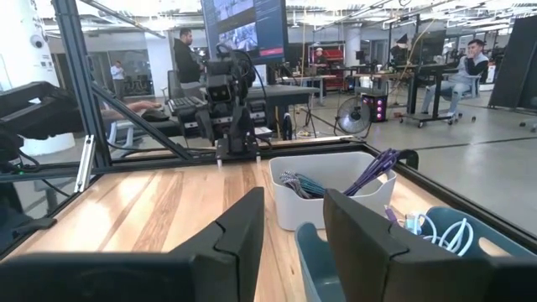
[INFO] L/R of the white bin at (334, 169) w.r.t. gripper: right
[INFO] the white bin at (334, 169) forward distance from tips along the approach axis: 39 centimeters
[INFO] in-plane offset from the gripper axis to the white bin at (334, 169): right 11 centimeters, down 16 centimeters
